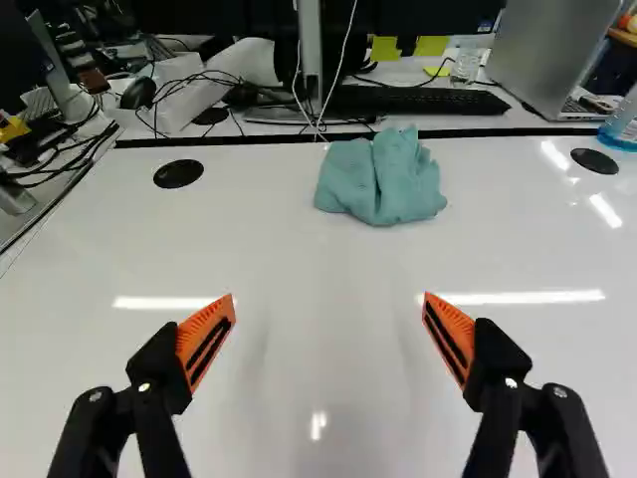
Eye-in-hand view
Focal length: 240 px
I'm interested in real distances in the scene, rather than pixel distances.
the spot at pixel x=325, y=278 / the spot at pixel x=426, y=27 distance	57.5 centimetres
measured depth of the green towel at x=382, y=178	38.6 centimetres
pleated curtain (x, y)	not in the image
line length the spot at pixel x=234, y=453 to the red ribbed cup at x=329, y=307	can't see any red ribbed cup
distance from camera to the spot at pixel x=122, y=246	33.8 centimetres
